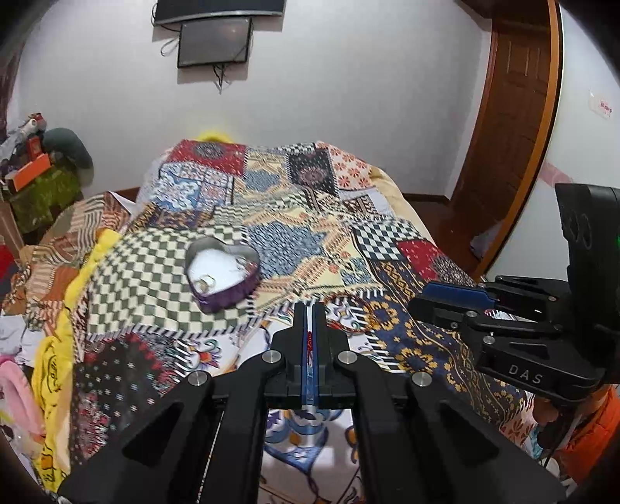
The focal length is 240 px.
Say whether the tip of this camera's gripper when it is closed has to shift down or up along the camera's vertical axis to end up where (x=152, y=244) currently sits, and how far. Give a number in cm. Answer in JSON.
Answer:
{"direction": "up", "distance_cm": 4.3}

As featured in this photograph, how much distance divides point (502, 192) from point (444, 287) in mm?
1857

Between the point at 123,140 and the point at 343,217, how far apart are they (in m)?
1.50

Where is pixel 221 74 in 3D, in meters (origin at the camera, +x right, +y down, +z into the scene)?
(-0.506, -1.001, 1.016)

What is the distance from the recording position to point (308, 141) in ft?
4.79

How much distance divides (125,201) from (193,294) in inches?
32.17

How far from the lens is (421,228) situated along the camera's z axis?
63.2 centimetres

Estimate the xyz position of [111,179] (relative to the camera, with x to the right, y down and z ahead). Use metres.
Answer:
(-1.364, -0.482, 1.145)

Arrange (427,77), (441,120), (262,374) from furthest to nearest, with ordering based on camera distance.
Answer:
(441,120), (427,77), (262,374)

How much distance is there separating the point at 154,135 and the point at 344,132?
1251 mm

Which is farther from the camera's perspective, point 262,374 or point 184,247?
point 184,247

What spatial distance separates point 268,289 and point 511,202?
1853mm

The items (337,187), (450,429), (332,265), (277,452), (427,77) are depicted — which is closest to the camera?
(450,429)

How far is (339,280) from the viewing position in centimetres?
29.4

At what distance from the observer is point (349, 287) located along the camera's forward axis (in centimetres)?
28.6

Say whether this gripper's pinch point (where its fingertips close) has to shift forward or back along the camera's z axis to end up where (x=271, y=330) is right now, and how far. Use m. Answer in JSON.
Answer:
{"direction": "forward", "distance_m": 0.092}

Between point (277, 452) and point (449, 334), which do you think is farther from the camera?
point (449, 334)

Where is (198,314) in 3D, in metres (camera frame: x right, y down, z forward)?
(-0.135, 0.077, 0.257)

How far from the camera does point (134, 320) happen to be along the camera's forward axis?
0.21 metres

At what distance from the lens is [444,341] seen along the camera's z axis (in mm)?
215

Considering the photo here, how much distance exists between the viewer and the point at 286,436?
0.13 m

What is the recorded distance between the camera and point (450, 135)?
5.418ft

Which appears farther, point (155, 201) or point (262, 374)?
point (155, 201)

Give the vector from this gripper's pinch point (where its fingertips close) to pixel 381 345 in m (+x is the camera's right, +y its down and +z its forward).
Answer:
(0.072, 0.061, 0.089)

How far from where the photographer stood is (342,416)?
5.83 inches

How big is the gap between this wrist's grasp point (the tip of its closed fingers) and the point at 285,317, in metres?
0.11

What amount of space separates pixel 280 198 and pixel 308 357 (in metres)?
0.43
